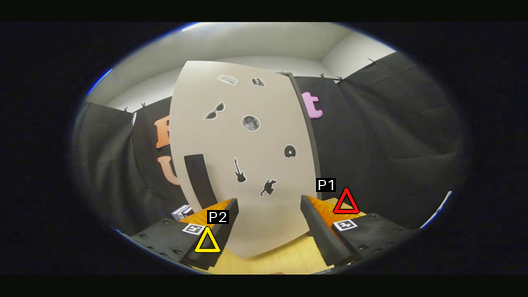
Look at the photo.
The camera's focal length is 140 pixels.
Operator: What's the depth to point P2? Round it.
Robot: The estimated depth of point P2 from the camera is 7 cm.
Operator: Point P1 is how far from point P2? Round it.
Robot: A string stretched from point P2 to point P1 would measure 106 cm.
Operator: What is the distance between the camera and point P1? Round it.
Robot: The distance from the camera to point P1 is 84 cm.
